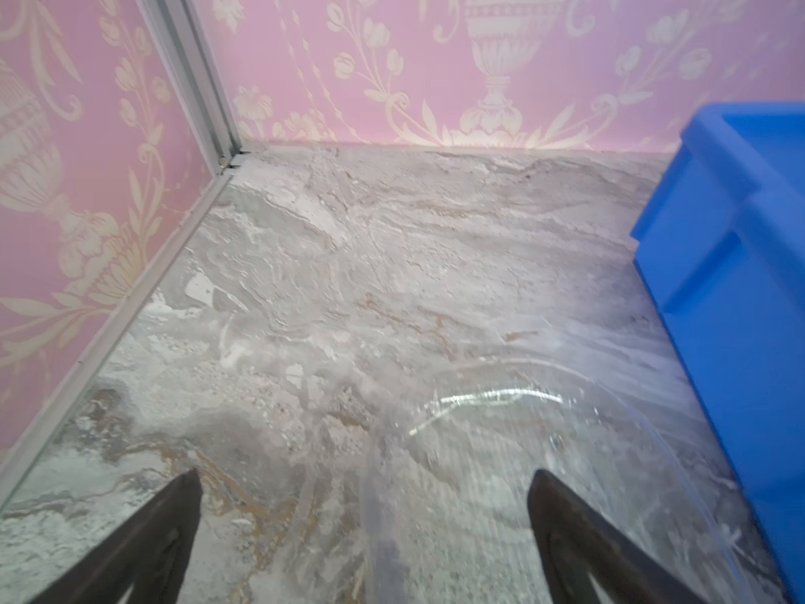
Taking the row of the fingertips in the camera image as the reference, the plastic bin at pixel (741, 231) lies above it.
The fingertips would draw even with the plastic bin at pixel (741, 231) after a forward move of 8 cm.
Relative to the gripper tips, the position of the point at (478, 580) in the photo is lower.
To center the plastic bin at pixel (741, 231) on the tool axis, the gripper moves 16 cm to the right and 5 cm up.
